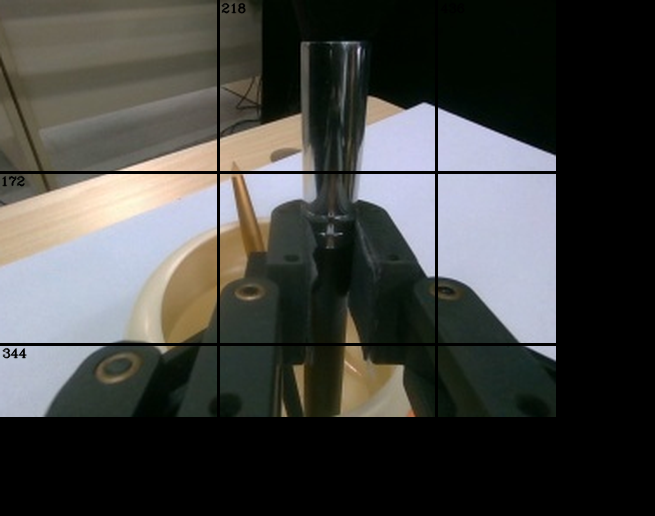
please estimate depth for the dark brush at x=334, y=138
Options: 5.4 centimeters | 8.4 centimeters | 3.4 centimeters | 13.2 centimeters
8.4 centimeters

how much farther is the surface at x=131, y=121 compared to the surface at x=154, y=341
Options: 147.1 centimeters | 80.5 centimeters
147.1 centimeters

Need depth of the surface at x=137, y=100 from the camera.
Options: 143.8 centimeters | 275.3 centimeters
143.8 centimeters

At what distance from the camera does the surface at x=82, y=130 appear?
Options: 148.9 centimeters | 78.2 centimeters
148.9 centimeters

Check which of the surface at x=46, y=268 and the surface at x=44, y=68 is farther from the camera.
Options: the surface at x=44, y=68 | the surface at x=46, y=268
the surface at x=44, y=68

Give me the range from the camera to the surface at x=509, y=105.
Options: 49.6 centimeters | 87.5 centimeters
87.5 centimeters

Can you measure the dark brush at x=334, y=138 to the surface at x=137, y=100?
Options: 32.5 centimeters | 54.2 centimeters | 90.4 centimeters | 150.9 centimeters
150.9 centimeters

